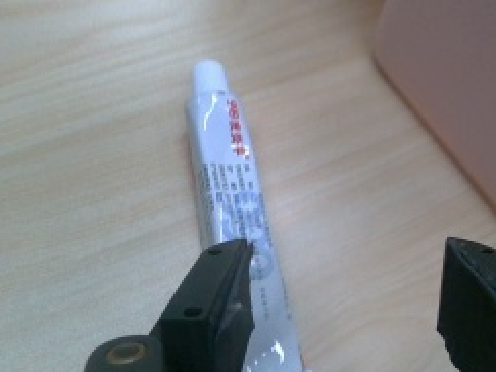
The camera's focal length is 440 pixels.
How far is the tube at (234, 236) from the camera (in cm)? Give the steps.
Actual size ≈ 2.5 cm
Edge pixels: (200, 244), (268, 229)
Size in the image = sqrt((268 - 200)^2 + (244 - 229)^2) = 70 px
Distance = focal length * actual size / size in the image = 440 * 2.5 / 70 = 15.7 cm
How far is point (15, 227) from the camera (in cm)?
14.4
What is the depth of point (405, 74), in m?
0.199
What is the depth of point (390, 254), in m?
0.178
